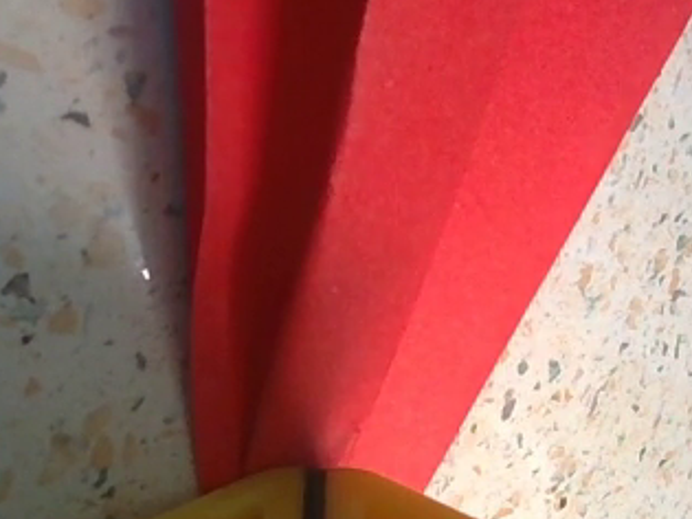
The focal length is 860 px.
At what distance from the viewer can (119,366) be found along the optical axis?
7.5 cm

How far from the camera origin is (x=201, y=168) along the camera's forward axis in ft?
0.236

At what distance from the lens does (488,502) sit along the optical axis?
12.2 cm

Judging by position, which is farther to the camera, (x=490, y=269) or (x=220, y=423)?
(x=490, y=269)

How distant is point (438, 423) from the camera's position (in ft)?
0.357

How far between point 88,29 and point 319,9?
0.021 m

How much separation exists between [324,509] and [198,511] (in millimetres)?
12

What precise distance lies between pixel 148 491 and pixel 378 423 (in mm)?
29

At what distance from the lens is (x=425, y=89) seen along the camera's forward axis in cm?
8.6

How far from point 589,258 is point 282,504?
0.199 ft

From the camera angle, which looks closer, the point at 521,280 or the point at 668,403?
the point at 521,280

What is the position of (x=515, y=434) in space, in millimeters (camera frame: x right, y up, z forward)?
(23, -24, 122)

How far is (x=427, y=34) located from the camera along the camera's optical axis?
8.4 centimetres

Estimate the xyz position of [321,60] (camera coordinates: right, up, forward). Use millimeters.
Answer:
(-2, 18, 76)

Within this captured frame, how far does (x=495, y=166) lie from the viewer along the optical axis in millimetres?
101

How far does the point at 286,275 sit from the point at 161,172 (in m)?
0.016

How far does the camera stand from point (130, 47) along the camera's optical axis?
6.7cm

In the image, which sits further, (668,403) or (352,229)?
(668,403)

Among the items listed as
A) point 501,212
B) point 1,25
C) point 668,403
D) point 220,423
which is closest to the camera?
point 1,25

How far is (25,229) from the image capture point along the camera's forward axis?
0.066 metres

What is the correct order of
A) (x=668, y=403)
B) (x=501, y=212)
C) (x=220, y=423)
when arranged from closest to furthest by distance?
(x=220, y=423) → (x=501, y=212) → (x=668, y=403)

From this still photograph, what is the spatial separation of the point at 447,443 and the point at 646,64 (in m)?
0.057

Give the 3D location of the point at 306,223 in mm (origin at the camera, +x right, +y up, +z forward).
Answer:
(-4, 3, 80)
